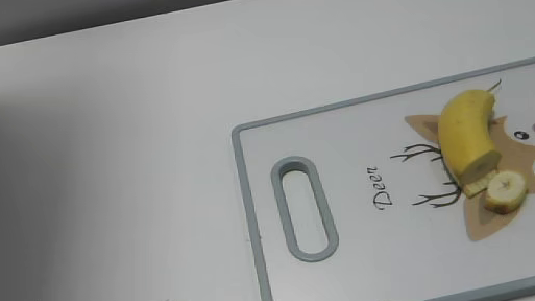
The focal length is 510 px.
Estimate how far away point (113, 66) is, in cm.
56.5
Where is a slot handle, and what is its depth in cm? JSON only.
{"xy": [306, 209], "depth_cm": 40.8}
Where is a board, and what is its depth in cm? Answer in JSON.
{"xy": [392, 255], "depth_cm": 36.8}
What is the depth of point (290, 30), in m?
0.567
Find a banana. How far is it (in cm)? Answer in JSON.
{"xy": [472, 136], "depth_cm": 39.1}
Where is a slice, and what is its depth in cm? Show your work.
Location: (504, 191)
Endpoints: (504, 213), (508, 170)
Size in pixels = √((508 − 504)² + (213 − 170)²) = 43 px
Real size ≈ 3.3 cm
Depth = focal length × real size / size in pixels = 510 × 3.3 / 43 = 39.1 cm
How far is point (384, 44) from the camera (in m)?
0.531
